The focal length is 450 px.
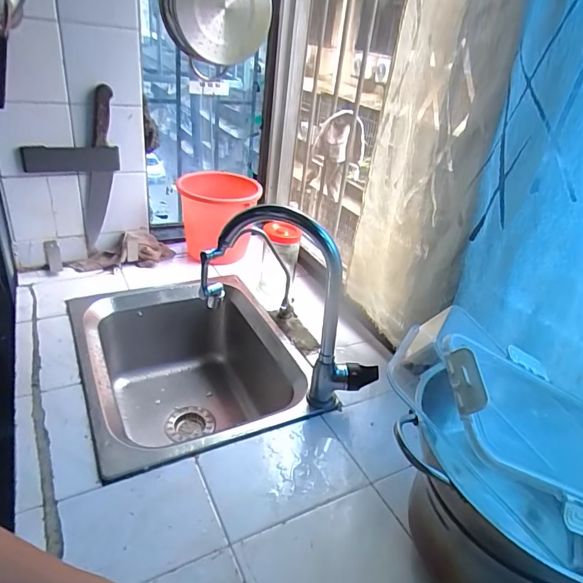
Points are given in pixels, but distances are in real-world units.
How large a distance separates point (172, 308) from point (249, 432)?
0.432m

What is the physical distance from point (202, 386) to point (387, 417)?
487 mm

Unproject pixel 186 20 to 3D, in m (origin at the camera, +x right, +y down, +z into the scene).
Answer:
(-0.235, -0.608, 1.016)

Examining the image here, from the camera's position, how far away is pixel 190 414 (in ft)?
3.337

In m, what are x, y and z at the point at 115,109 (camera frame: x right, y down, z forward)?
(-0.379, -0.391, 0.977)

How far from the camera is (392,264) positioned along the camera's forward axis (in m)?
0.861

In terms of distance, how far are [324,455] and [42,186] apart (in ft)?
2.684

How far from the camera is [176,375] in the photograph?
109.2cm

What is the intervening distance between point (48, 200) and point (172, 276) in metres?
0.324

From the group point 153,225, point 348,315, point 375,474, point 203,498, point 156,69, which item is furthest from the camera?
point 156,69

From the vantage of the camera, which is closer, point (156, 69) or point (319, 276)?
point (319, 276)

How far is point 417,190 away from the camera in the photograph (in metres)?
0.756

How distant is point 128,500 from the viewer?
613 millimetres

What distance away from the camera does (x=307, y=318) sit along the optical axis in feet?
3.834

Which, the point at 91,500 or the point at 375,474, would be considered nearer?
the point at 91,500

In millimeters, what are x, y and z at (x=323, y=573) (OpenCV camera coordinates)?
(39, 344, 554)

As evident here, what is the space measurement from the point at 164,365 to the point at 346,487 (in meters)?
0.612

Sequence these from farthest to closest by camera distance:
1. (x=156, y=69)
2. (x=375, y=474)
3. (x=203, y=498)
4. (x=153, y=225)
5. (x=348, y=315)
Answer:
1. (x=156, y=69)
2. (x=153, y=225)
3. (x=348, y=315)
4. (x=375, y=474)
5. (x=203, y=498)

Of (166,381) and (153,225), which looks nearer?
(166,381)

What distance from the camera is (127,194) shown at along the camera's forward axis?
1.080m

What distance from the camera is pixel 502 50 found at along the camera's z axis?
589mm

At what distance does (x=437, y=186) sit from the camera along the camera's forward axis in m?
0.721

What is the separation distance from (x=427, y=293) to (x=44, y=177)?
0.831 metres
